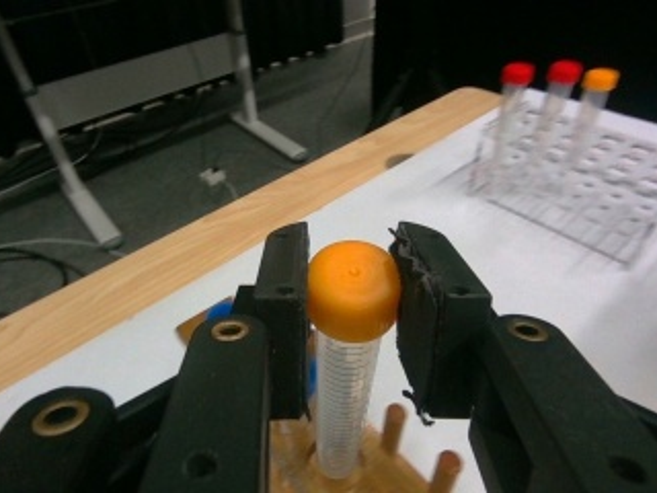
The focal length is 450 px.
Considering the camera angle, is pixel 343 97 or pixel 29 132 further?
pixel 343 97

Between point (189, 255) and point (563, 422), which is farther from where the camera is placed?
point (189, 255)

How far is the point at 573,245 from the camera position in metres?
0.395

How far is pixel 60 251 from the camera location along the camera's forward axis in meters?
1.353

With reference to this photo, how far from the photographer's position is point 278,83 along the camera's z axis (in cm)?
229.1

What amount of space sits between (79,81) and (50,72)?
30.8 cm

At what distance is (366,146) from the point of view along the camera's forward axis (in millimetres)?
573

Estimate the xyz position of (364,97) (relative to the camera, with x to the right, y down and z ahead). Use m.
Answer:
(0.167, -0.702, 2.111)

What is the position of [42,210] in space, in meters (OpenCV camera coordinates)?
(-1.001, -0.126, 1.510)

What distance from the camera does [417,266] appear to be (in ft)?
0.283

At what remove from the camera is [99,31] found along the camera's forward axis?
5.417ft

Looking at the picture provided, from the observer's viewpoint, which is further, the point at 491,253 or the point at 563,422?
the point at 491,253

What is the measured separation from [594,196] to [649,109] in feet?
2.390

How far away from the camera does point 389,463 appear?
17.6cm

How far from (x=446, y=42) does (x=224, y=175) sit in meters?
0.872

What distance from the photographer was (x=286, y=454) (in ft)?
0.587

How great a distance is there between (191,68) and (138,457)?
1.801 m
